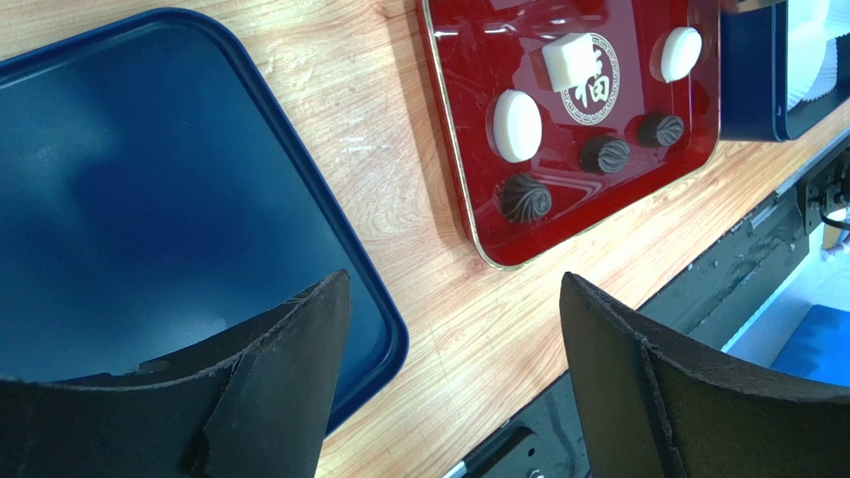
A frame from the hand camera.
- Which side of the white cube located at (568, 61), right or left from the camera's view, can a gripper come in from sideways with no risk of bumping the blue lid?
1. left
2. right
- 2
- Consider two claims. First: the blue lid is farther from the lens than the white cube located at (568, 61). Second: the white cube located at (568, 61) is farther from the lens than the blue lid. Which one is wrong, the first claim or the second claim?
1. the second claim
2. the first claim
- 2
- If you average the pixel positions of the white cube located at (568, 61) and the blue lid, is the result to the right or left of the white cube located at (568, 61)?
1. left
2. right
- 1
- If this picture were projected onto a screen, which side would the blue box located at (752, 77) be on for the audience in front: right or left?
1. left
2. right
- 2
- Were the two exactly the same model, which would appear tinier in this gripper's view, the blue lid or the white cube located at (568, 61)?
1. the white cube
2. the blue lid
- 1
- If the photo is revealed on screen with an upward wipe, which of the white cube located at (568, 61) or the blue lid shows up first?
1. the white cube
2. the blue lid
- 2
